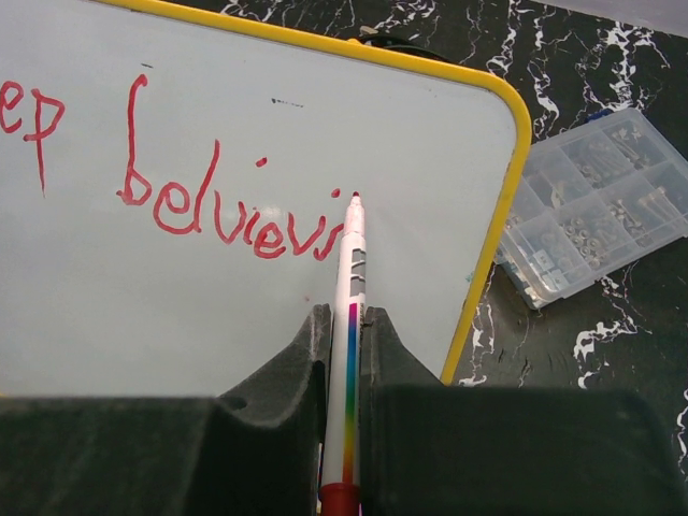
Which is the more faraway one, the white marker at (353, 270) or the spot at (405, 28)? The spot at (405, 28).
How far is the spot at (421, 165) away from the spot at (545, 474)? 18.3 centimeters.
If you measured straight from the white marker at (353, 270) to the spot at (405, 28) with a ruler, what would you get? 49.3 centimeters.
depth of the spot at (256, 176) 22.1 centimeters.
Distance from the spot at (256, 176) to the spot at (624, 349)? 33.4 centimeters.
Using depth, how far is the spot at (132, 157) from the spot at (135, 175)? 0.9 centimeters.
